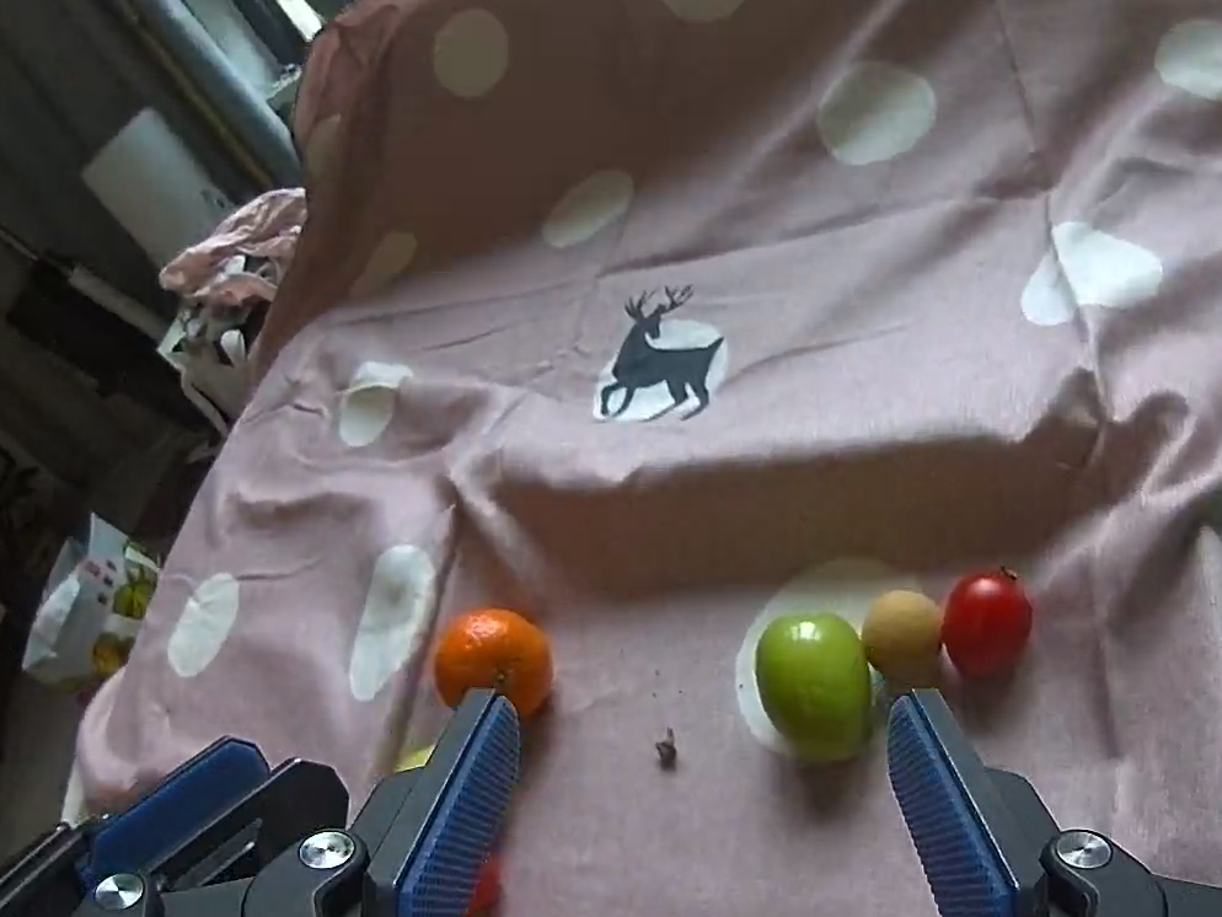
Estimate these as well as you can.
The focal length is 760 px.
which way should the tomato near x=985, y=626 move sideways to be horizontally centered in the image? one word please. Return JSON. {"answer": "left"}
Can you tell me if the green fruit near x=814, y=681 is too wide for a gripper that opens to 2 inches? Return JSON. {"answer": false}
How far should the tomato near x=985, y=626 move left/right, up/down and forward/back, in the camera's frame, to reach where the green fruit near x=814, y=681 is? Answer in inches. Count right and down and forward as positive. Return JSON. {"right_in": -1.9, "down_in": 0.6, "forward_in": 0.2}
